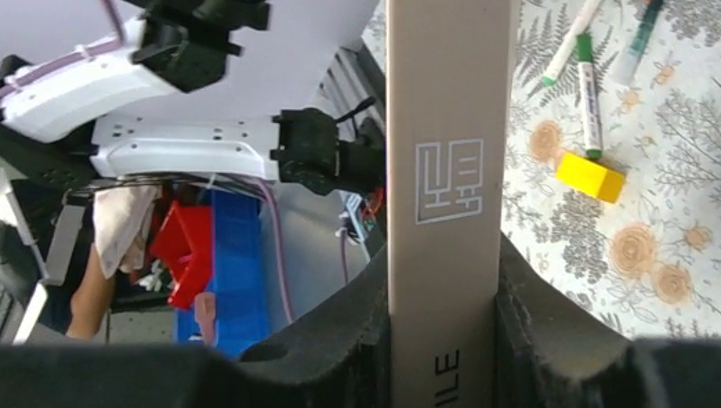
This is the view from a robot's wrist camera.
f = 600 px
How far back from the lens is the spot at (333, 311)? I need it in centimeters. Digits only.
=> 9.5
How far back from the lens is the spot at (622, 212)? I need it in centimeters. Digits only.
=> 45.4
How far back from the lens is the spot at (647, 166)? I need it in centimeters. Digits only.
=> 44.0
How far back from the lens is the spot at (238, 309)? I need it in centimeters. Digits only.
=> 99.5
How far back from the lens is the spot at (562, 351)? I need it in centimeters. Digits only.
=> 7.2
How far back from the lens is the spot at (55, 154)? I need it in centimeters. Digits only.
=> 65.6
